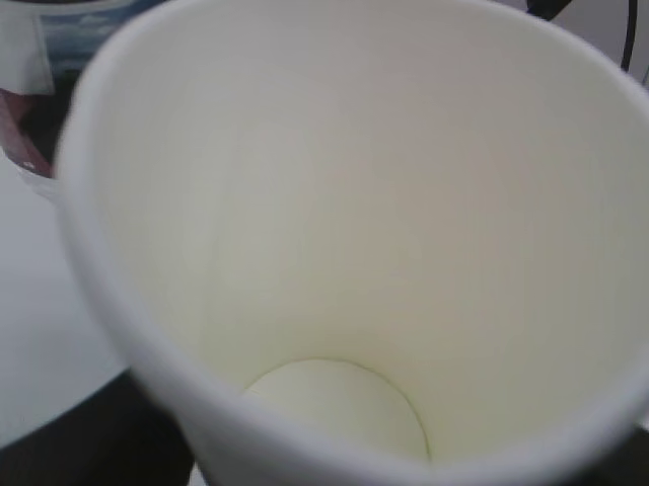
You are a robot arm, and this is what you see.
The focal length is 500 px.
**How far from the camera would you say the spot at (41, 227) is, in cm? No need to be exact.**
Its depth is about 36 centimetres.

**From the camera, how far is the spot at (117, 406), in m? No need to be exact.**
About 0.08 metres from the camera.

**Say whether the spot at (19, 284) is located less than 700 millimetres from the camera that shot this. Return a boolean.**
true

